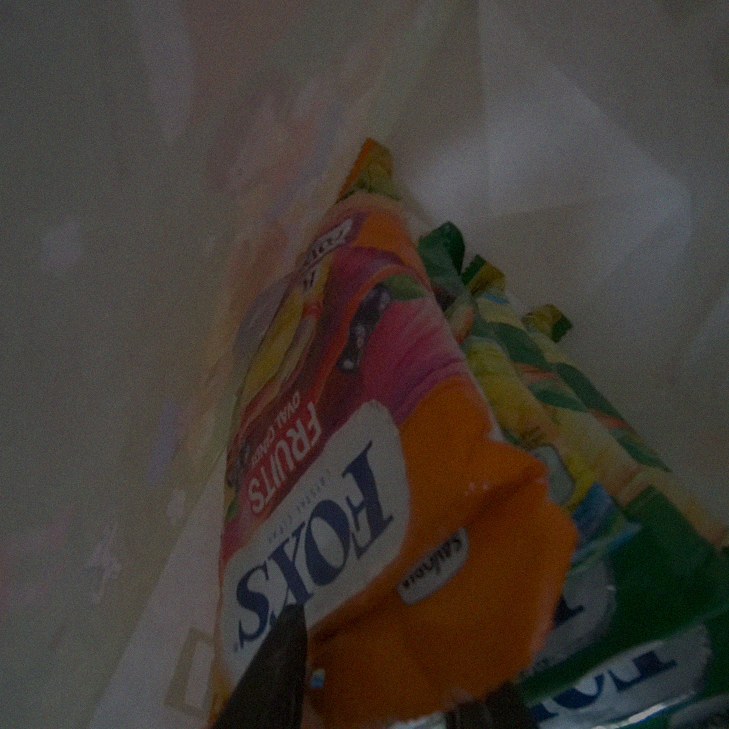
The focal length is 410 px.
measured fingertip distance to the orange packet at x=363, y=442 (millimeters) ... 39
